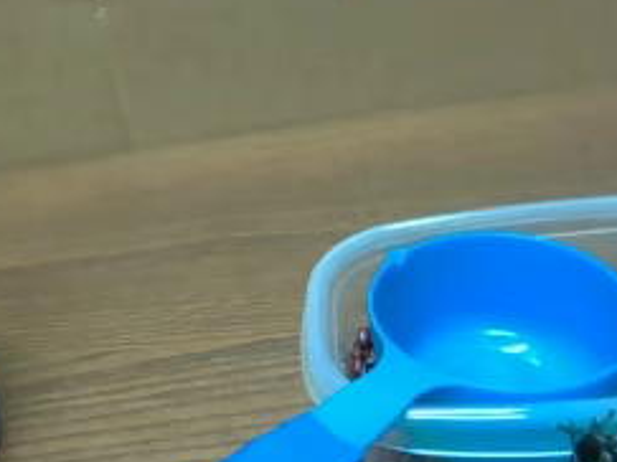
quick check: the spot at (267, 288) or the spot at (39, 178) closer to cam? Return JSON.

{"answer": "spot at (267, 288)"}

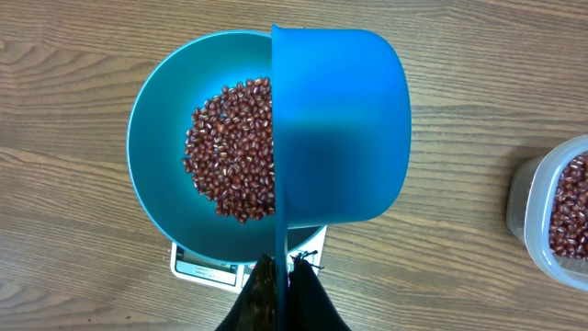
quick check: the spot at (175, 107) or the spot at (14, 133) closer to cam? Return JSON.

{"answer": "spot at (175, 107)"}

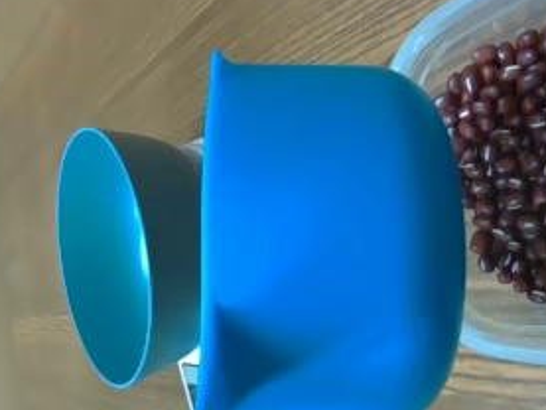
quick check: the bowl seen at (111, 261) or the spot at (347, 109) closer to cam? Return JSON.

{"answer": "spot at (347, 109)"}

